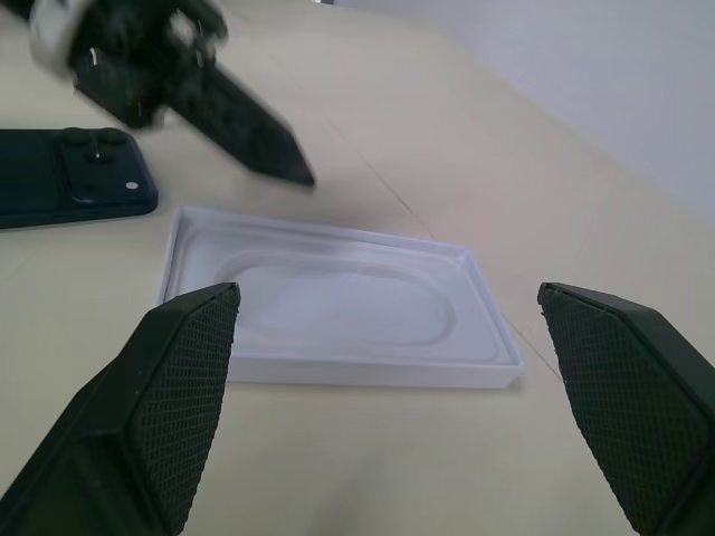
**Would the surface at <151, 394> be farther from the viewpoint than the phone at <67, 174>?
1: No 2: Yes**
1

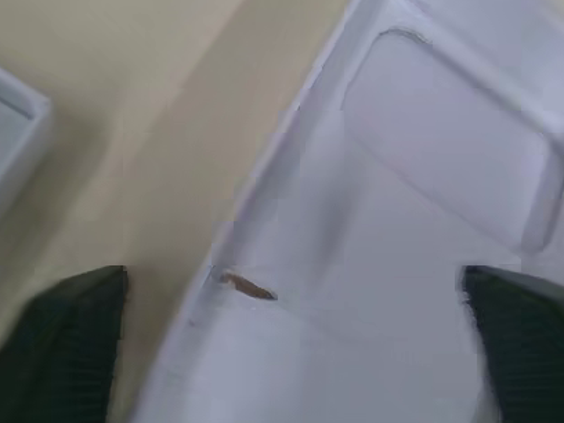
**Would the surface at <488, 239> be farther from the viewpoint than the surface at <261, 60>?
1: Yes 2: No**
1

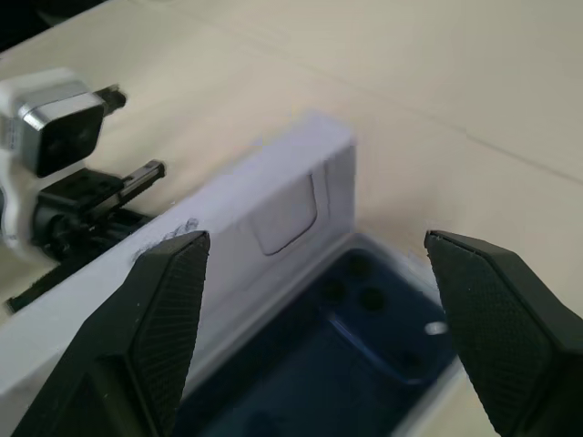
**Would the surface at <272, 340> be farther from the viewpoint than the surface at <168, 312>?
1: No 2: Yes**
2

